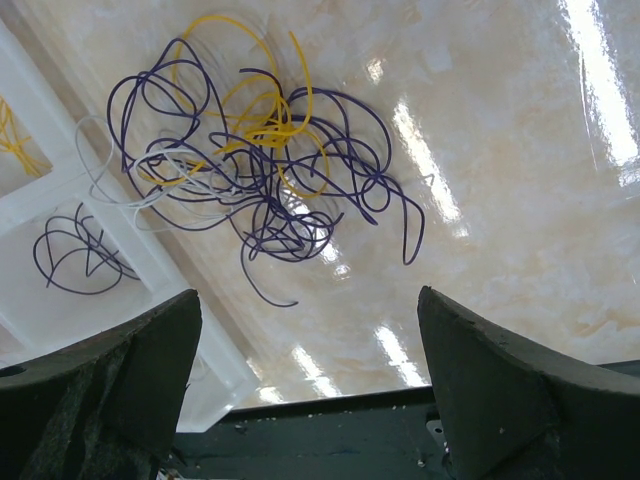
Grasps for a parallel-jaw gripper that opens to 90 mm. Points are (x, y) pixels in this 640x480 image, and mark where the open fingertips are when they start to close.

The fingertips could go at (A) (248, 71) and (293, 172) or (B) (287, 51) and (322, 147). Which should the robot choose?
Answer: A

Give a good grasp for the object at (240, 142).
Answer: [[256, 110], [274, 157]]

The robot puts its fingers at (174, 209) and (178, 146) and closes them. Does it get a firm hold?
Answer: Yes

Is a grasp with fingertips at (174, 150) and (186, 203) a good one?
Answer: Yes

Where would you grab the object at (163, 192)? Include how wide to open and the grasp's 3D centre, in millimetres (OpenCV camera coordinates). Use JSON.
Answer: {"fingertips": [[170, 208], [178, 149]], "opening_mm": 51, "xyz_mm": [-103, -44, 276]}

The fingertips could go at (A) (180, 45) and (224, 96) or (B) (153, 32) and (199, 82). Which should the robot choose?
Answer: B

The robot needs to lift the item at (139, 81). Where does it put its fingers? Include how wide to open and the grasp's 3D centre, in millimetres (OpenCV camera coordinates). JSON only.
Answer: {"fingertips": [[124, 79], [157, 114]], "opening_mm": 32, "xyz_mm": [-127, -104, 275]}

